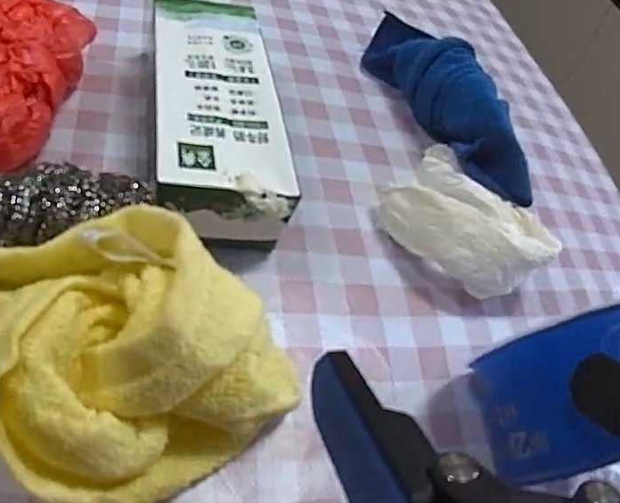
the spot at pixel <387, 108> rearward offset from the spot at pixel <536, 462>: 6.2 inches
the spot at pixel <27, 226> rearward offset from the spot at pixel <136, 318>: 1.0 inches
the spot at pixel <593, 253> rearward offset from the spot at pixel <216, 425>: 6.6 inches
the spot at pixel <579, 412> camera distance: 6.2 inches
Distance (the spot at pixel <536, 462>, the spot at pixel <27, 226>): 7.3 inches
distance the spot at pixel <136, 318> to the spot at pixel <387, 108>: 9.4 inches
